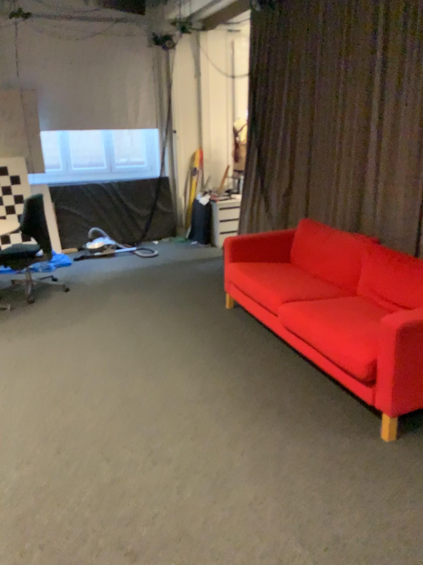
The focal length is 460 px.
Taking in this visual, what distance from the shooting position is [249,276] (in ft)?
11.8

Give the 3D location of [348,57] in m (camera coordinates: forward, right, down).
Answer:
(3.73, 1.11, -1.77)

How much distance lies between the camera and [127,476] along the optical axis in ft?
6.88

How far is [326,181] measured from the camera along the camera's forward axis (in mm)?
4234

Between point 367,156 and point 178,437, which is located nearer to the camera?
point 178,437

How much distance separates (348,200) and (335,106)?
822 mm

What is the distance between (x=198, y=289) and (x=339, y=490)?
2.77m

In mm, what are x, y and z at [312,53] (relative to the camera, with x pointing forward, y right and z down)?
(4129, 916, -1997)

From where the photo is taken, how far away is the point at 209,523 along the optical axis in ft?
6.01

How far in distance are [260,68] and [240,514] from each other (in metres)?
4.36

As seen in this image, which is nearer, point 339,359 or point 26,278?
point 339,359

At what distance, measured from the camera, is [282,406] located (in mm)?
2598

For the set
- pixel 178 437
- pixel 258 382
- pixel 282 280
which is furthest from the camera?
pixel 282 280

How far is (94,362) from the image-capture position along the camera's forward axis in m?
3.17

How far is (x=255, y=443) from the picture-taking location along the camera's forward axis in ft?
7.54

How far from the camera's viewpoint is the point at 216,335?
354 cm

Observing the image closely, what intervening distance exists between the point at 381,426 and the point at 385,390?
20 centimetres

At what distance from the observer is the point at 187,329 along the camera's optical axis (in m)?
3.66

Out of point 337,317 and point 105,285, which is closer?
point 337,317

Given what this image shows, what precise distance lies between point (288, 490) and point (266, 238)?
2375 mm

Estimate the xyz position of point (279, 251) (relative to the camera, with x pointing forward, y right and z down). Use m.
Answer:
(4.01, 0.60, -0.21)

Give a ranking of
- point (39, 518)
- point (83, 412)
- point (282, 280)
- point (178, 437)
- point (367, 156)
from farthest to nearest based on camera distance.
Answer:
point (367, 156), point (282, 280), point (83, 412), point (178, 437), point (39, 518)

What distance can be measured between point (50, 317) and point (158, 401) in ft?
5.56
